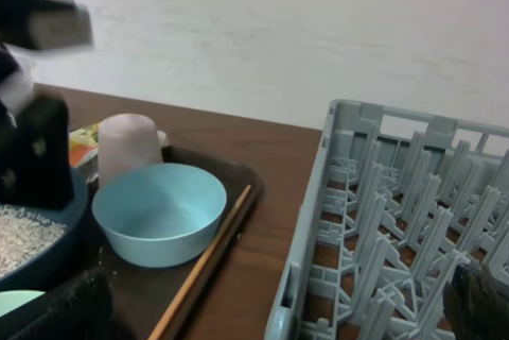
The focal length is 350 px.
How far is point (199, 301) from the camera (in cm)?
27.9
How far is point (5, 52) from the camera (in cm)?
16.9
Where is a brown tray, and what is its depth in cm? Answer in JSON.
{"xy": [144, 287], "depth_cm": 28.3}
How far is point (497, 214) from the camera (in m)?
0.38
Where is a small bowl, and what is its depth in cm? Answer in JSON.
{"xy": [159, 204], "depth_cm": 37.2}
